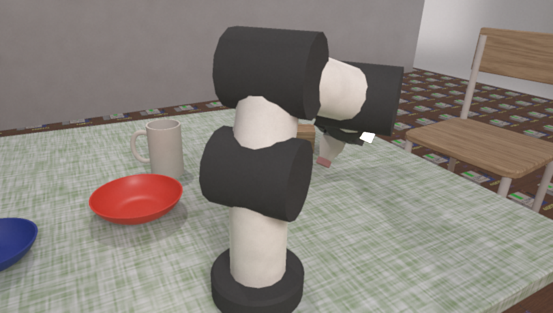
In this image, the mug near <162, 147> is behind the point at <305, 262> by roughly 18.3 cm.
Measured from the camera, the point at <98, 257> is 51.5 cm away.
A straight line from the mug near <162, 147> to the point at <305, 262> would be 35.8 cm long.
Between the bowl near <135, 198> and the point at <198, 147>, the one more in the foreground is the bowl near <135, 198>.
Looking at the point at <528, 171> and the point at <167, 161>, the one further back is the point at <528, 171>.
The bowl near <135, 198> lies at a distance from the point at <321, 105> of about 40.7 cm.
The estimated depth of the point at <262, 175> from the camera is 35.2 cm.
